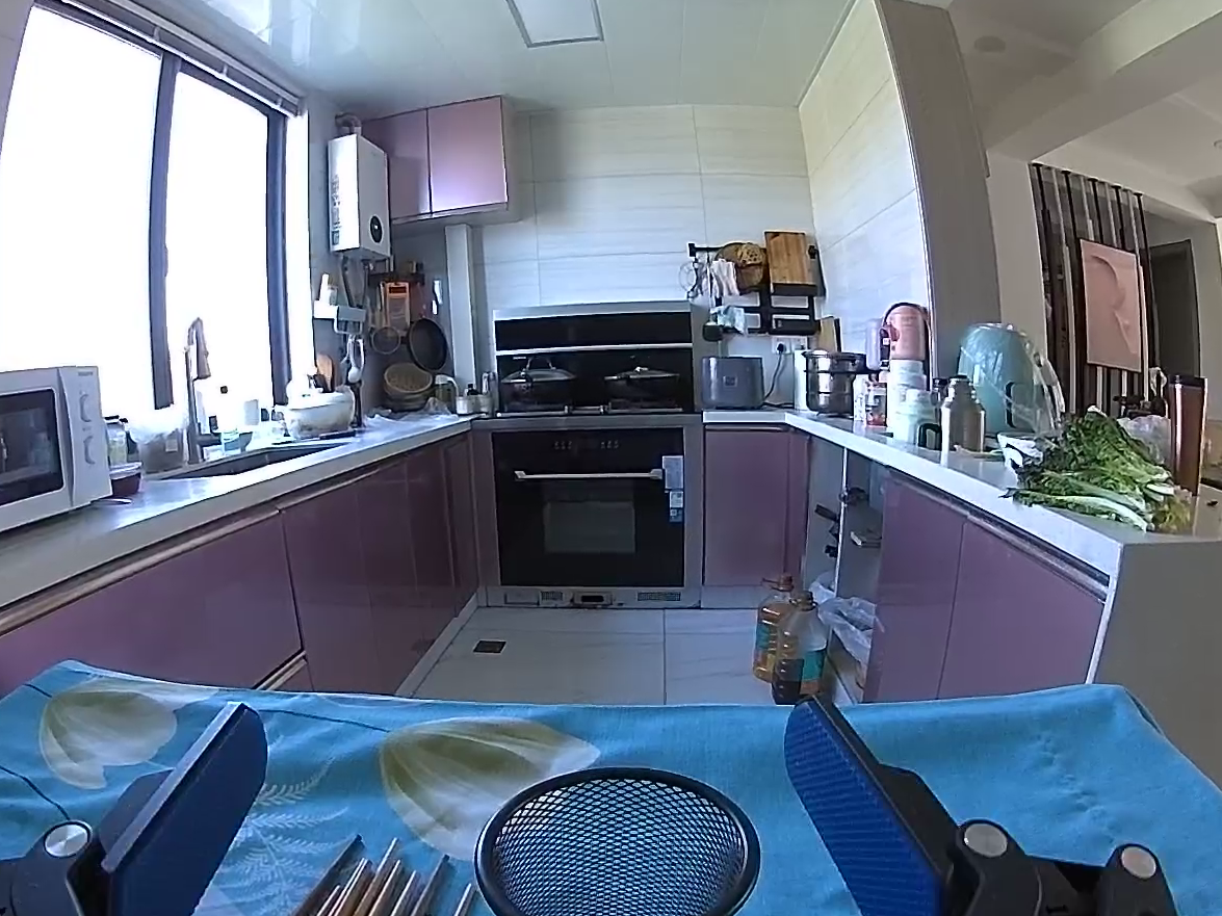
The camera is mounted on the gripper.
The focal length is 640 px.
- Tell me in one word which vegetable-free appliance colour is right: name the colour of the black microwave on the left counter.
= White
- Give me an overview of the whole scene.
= This is a U-shaped kitchen with glossy purple-pink cabinets, pale counters and a built-in oven below a stove at the far end. The counters hold a microwave, pots, bottles and a heap of leafy greens. In the foreground, two blue gripper jaws sit over a blue patterned cloth with a black mesh cup and some thin sticks.
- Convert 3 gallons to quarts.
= Three gallons is 12 quarts.
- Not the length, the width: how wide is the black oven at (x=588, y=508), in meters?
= 0.82
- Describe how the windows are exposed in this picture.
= The windows are overexposed to plain white, so nothing outside can be made out.
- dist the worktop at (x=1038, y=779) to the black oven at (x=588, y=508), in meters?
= 2.31
